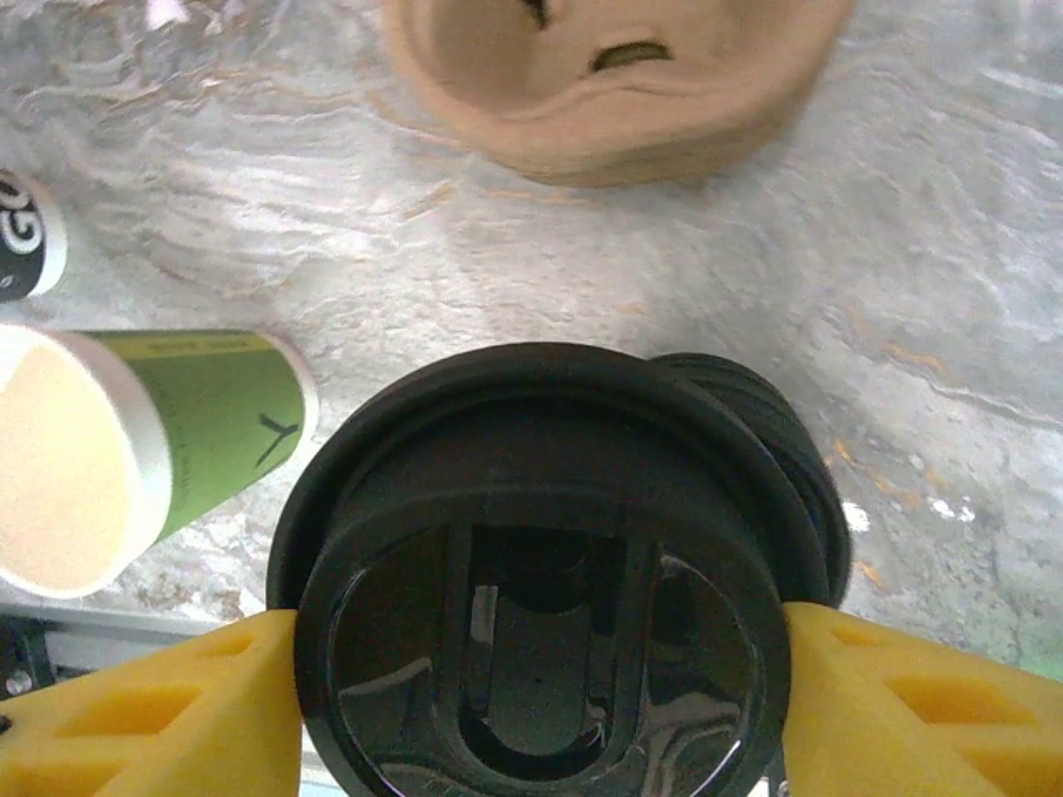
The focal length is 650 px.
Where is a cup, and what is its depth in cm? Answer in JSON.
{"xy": [30, 223], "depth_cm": 29.9}
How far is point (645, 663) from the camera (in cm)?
8.6
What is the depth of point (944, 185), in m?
0.207
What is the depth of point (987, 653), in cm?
23.1
